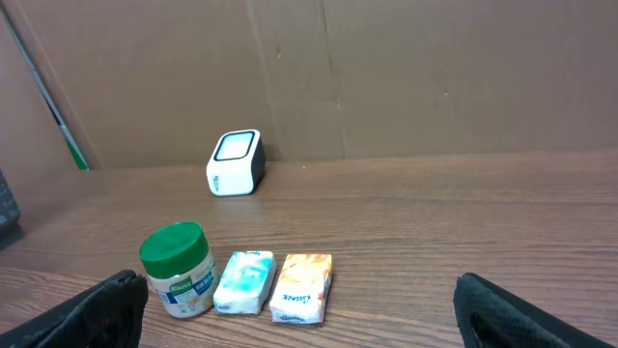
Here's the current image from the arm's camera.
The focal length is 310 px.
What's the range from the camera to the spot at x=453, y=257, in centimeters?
35.1 centimeters.
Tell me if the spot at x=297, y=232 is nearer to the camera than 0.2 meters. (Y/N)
N.
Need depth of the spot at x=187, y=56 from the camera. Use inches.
26.4 inches.
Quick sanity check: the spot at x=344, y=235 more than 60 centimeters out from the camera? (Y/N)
N.
